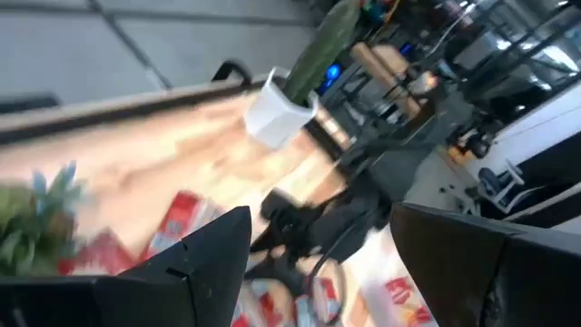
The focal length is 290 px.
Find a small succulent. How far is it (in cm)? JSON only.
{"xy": [37, 205], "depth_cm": 28.7}
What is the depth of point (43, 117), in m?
0.415
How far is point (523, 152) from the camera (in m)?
3.070
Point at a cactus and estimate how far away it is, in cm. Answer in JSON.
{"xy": [320, 54], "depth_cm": 57.3}
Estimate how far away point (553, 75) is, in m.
2.790
